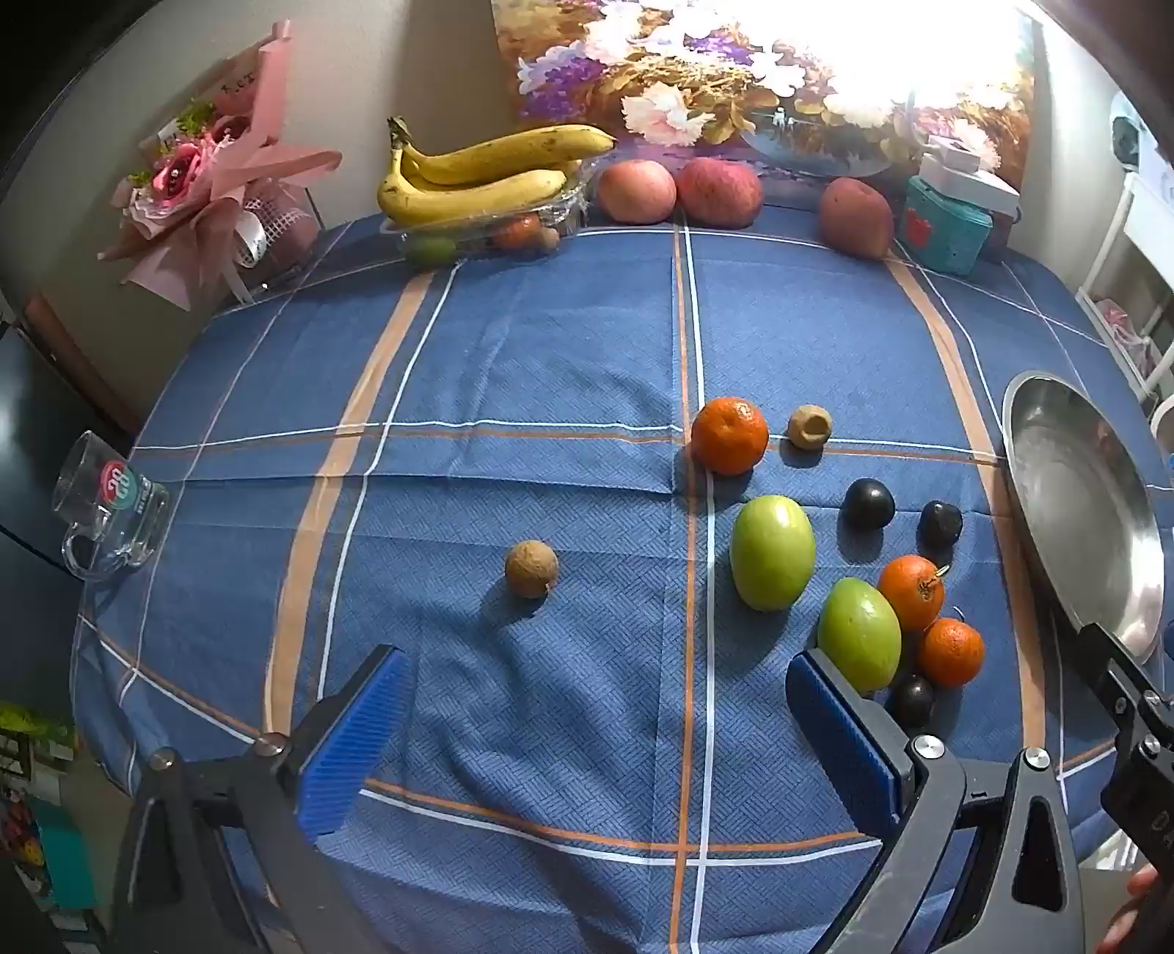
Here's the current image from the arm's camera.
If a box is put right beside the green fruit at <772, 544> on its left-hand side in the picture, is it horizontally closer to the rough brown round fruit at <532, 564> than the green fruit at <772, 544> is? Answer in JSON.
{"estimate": "yes"}

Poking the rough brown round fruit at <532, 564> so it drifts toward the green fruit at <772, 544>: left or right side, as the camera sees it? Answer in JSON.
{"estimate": "left"}

